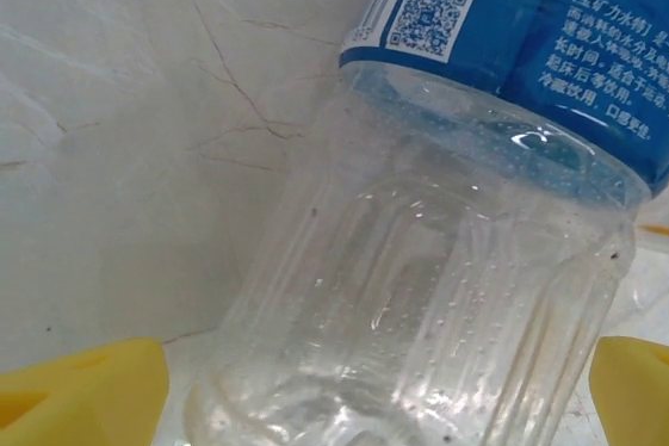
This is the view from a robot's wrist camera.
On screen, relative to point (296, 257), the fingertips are lower.
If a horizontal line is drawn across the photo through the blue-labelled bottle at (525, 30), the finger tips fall below it.
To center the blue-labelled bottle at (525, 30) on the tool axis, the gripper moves 2.2 centimetres to the right and 6.2 centimetres up.
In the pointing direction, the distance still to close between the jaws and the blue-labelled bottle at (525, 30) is 0.7 centimetres.
